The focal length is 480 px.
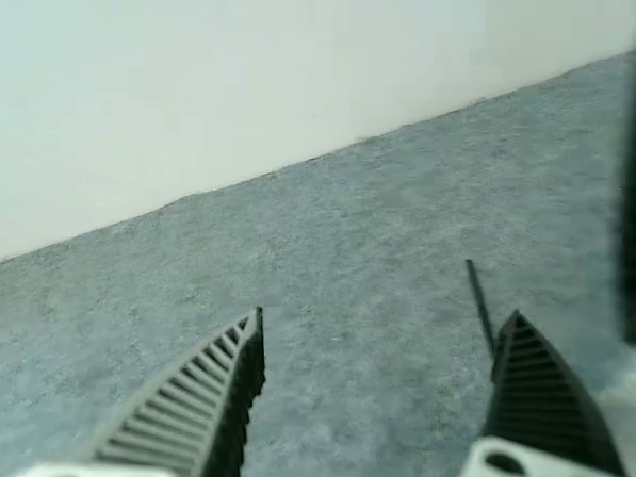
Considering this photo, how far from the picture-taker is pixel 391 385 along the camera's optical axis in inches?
10.57

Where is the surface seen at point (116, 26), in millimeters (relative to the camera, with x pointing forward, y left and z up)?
(379, 159, 168)

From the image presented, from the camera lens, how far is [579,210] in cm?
33.0

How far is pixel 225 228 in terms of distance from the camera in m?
0.424

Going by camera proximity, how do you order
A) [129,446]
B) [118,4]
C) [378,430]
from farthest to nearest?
[118,4], [378,430], [129,446]

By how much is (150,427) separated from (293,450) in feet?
0.625

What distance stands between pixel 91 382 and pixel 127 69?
0.817 ft

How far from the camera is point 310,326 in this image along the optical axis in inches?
12.40

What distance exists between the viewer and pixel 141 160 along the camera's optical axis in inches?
17.73

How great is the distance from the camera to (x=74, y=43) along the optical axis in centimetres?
38.1

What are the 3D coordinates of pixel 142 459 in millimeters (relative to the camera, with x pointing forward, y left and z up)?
(77, 28, -35)

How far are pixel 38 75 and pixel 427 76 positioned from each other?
1.094ft

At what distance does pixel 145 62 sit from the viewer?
39.8 cm

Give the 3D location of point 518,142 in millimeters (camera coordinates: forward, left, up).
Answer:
(404, -167, 80)

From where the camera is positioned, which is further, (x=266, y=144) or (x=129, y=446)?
(x=266, y=144)

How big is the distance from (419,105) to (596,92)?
0.153 metres

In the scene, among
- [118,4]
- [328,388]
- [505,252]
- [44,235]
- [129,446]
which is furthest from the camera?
[44,235]

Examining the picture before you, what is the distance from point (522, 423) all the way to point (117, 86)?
1.355 feet

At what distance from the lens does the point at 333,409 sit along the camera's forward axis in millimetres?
267

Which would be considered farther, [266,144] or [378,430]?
[266,144]

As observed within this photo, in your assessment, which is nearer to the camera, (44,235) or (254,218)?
(254,218)

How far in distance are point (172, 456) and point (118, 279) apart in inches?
14.29

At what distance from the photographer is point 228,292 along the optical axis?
1.181 ft
